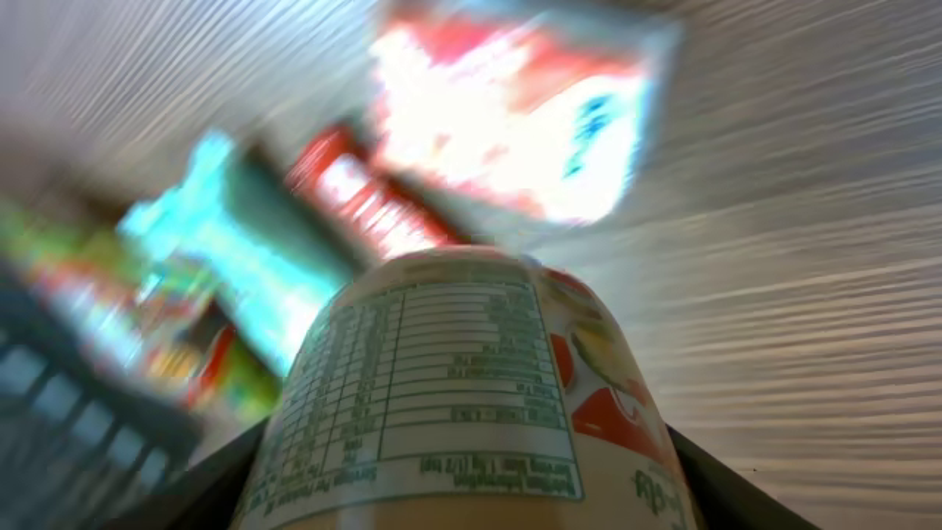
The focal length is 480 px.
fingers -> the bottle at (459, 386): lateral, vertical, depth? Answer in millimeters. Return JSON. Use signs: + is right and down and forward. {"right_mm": -1, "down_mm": -30, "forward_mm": -22}
